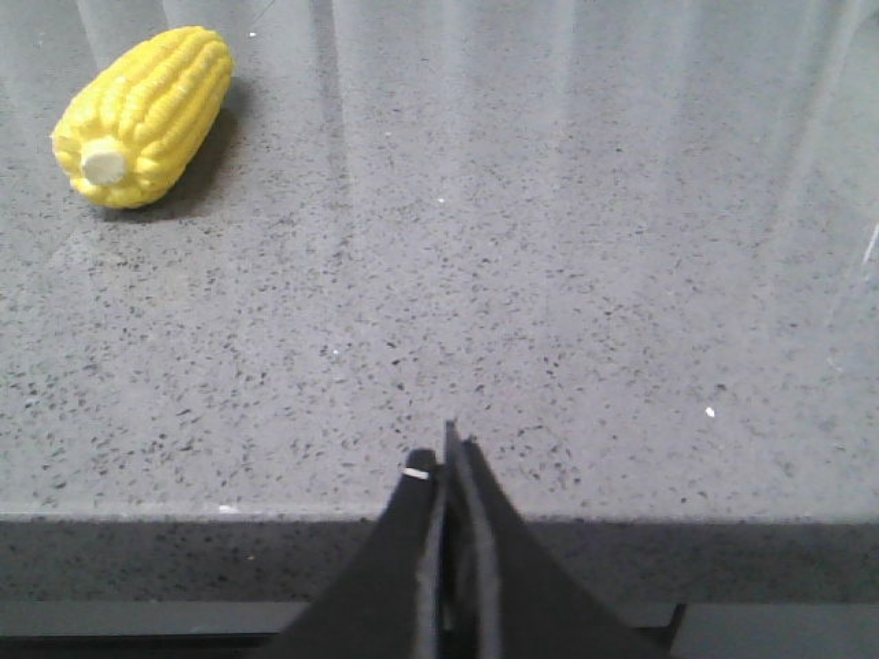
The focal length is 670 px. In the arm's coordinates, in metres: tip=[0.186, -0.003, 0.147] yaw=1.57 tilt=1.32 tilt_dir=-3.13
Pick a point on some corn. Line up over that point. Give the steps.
Corn: pixel (129, 133)
Spot straight below the gripper: (459, 638)
Error right in the picture ~ -0.120 m
Error up in the picture ~ 0.176 m
Picture right, in the arm's axes = (cos(yaw), sin(yaw)) = (cos(1.57), sin(1.57)) = (0.001, 1.000)
Picture up, in the arm's axes = (-sin(yaw), cos(yaw)) = (-1.000, 0.001)
Move = error right * picture right + error up * picture up = -0.120 * (0.001, 1.000) + 0.176 * (-1.000, 0.001) = (-0.176, -0.120) m
Target = tip + move = (0.186, -0.003) + (-0.176, -0.120) = (0.010, -0.123) m
Length of the move = sqrt((-0.176)**2 + (-0.120)**2) = 0.213 m
Lined up to begin with (within 0.02 m)? 0.213 >= 0.02, so no
